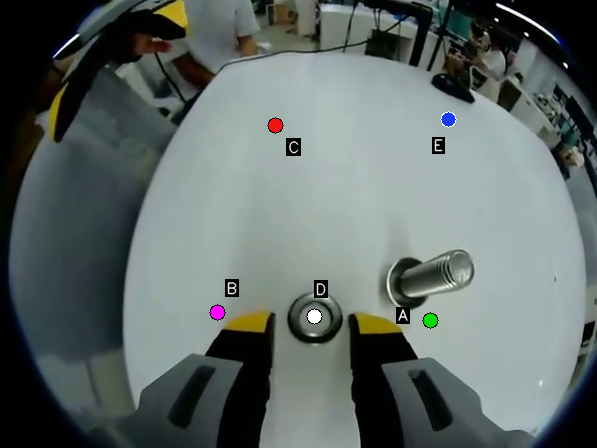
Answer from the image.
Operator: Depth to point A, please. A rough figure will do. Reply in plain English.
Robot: About 115 mm.
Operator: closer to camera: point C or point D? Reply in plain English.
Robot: Point D, it seems.
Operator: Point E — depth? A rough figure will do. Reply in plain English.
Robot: 203 mm from the camera.
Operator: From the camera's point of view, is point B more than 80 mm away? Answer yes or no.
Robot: Yes.
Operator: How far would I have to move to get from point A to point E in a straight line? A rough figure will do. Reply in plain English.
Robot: Roughly 272 mm in a straight line.
